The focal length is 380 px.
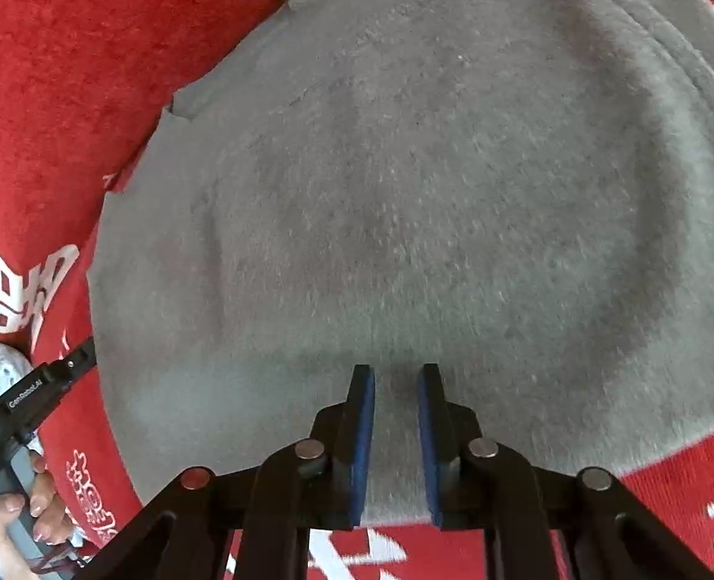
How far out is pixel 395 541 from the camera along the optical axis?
0.482ft

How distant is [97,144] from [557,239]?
0.332 meters

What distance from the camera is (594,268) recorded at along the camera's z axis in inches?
3.80

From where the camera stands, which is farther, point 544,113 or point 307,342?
point 307,342

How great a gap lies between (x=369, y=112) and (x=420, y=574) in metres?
0.210

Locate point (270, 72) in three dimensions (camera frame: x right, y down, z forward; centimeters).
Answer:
(-5.3, -12.4, 18.6)

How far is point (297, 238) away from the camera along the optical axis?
0.152 metres

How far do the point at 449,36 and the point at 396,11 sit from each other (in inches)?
1.54

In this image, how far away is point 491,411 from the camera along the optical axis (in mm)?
113

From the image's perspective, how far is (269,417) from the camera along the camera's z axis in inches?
6.38

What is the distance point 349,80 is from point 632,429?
0.175 m

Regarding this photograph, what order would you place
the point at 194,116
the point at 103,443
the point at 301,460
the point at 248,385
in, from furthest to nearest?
the point at 103,443
the point at 194,116
the point at 248,385
the point at 301,460

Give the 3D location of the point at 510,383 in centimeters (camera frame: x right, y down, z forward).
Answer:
(4.9, 3.0, 11.1)

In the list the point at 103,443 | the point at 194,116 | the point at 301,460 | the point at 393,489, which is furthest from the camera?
the point at 103,443

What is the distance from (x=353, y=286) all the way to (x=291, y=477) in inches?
3.06

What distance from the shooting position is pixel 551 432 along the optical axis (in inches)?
3.98

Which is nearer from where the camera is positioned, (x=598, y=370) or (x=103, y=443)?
(x=598, y=370)

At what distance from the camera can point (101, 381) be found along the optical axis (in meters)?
0.248

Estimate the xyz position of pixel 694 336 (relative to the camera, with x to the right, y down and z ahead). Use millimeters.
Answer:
(100, 15, 77)

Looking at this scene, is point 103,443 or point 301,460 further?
point 103,443

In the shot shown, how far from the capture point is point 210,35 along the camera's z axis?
0.199 metres

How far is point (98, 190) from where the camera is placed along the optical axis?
0.315 meters

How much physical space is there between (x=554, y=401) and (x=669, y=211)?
0.070 m
